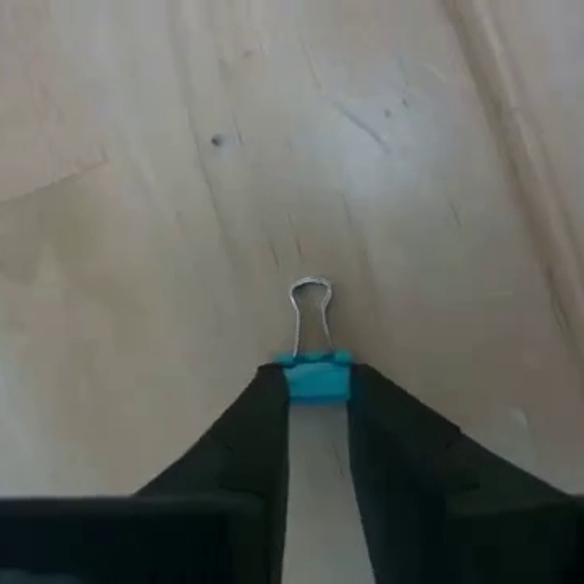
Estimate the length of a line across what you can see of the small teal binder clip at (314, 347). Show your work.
Real size ≈ 2.5 cm
Edge pixels: (314, 278), (314, 403)
Apparent size = 403 − 278 = 125 px
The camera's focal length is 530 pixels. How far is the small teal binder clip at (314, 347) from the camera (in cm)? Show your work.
Distance = focal length × real size ÷ apparent size = 530 × 2.5 ÷ 125 = 10.6 cm
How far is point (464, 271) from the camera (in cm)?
10.5
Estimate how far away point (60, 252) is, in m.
0.108
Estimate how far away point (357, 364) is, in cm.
10.6
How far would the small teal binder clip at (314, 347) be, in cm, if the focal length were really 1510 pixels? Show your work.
Distance = focal length × real size ÷ apparent size = 1510 × 2.5 ÷ 125 = 30.2 cm
